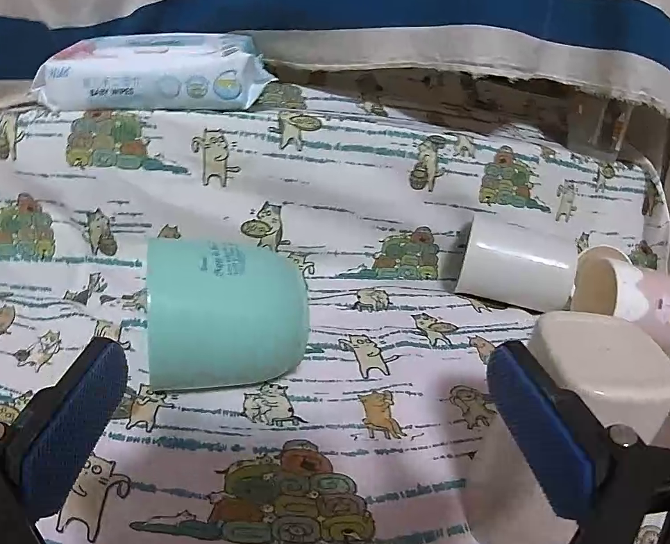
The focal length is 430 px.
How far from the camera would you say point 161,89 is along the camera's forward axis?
0.312m

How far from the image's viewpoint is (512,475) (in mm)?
155

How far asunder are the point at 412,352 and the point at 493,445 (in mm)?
142

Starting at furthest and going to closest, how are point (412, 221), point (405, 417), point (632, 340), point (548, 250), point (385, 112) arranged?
point (385, 112) → point (412, 221) → point (548, 250) → point (405, 417) → point (632, 340)

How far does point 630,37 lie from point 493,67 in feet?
0.627

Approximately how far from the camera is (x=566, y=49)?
1.313ft

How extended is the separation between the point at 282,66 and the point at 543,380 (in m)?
0.425

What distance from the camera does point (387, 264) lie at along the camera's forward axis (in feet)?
1.454

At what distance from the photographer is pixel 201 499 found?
179 mm

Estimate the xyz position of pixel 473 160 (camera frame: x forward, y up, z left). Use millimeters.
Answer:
(405, 109, -141)

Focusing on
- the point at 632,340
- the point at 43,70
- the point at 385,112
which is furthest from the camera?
the point at 385,112

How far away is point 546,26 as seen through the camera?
14.88 inches

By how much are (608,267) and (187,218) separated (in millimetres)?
373

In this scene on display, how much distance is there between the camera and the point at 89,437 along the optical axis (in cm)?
8.4

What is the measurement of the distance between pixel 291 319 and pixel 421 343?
0.139 m

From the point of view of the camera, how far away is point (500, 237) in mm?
376

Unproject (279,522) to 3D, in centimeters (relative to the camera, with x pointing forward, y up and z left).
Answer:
(17.6, -11.9, 2.4)

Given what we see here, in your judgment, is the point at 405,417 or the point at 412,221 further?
the point at 412,221

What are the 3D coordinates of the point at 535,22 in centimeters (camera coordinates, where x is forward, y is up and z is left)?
(34.2, 24.2, -20.9)

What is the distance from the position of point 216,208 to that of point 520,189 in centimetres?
32.0

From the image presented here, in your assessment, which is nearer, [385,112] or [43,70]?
[43,70]

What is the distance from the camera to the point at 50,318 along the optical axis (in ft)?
0.927

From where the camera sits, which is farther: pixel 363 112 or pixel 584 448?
pixel 363 112
